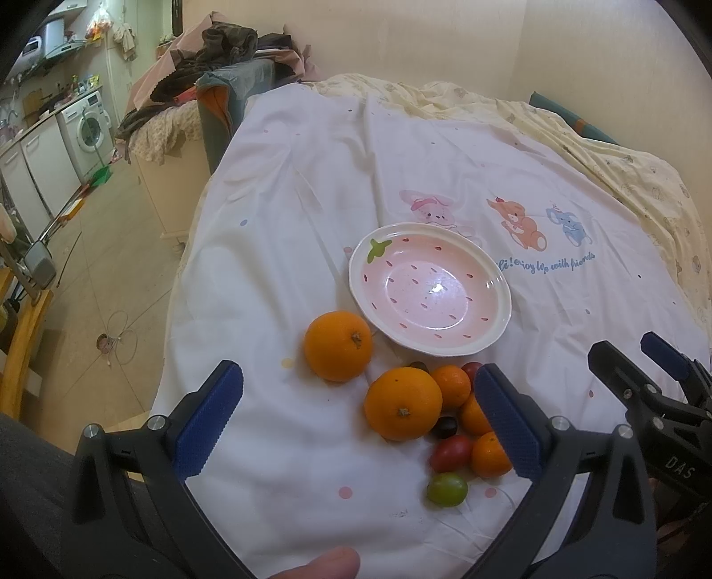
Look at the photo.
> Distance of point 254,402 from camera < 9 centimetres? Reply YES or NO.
NO
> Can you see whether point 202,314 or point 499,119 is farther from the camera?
point 499,119
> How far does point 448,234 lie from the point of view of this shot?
36.7 centimetres
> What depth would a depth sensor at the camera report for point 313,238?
34.0 centimetres
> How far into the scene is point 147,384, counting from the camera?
63.6 centimetres
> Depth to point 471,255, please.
35.1 centimetres
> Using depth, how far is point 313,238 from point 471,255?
21.3 centimetres
